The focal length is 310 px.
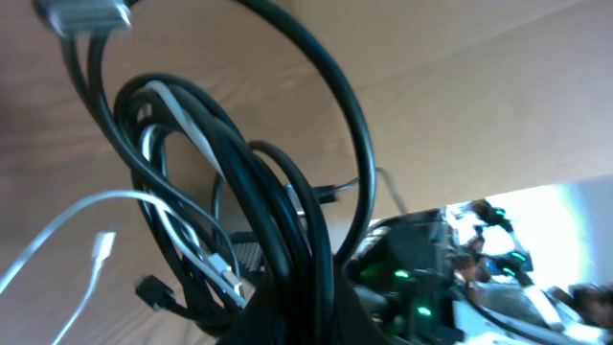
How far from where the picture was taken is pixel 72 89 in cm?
29.7

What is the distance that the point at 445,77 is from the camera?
789 mm

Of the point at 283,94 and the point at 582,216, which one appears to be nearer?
the point at 283,94

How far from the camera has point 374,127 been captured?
0.917m

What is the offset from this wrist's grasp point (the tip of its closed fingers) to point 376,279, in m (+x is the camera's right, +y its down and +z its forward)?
(0.068, 0.071, 0.211)

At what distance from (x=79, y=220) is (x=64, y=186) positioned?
33 mm

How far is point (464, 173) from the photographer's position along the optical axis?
2.889 ft

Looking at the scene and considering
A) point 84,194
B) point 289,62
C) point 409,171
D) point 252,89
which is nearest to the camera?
point 84,194

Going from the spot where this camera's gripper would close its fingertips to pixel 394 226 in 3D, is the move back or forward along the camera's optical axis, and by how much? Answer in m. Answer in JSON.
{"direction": "forward", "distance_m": 0.209}

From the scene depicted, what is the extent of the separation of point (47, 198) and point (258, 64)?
1.429 ft

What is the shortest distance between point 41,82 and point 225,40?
12.21 inches

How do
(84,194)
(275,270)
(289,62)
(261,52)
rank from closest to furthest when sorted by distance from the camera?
(275,270) → (84,194) → (261,52) → (289,62)

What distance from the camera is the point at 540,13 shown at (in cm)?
66.7

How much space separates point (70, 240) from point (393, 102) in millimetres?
788

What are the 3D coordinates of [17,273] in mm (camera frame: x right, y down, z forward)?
(-220, 76, 233)

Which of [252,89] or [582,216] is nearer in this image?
[252,89]

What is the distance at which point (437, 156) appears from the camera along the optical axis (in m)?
0.889

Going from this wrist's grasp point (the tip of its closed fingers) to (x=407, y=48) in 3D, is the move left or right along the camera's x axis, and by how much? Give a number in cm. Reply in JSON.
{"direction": "right", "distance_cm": 25.4}

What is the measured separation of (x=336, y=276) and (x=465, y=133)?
2.845ft

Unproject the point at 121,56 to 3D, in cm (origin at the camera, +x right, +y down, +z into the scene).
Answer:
(-21.4, -13.3, 35.2)

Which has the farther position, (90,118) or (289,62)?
(289,62)

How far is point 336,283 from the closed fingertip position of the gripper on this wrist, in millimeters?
19

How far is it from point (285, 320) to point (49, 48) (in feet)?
1.164

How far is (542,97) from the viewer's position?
2.400 feet

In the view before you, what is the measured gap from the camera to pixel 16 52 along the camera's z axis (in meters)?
0.266

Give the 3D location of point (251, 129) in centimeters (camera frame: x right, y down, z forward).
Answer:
(-9.9, -7.4, 53.5)

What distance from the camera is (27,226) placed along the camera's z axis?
0.244 m
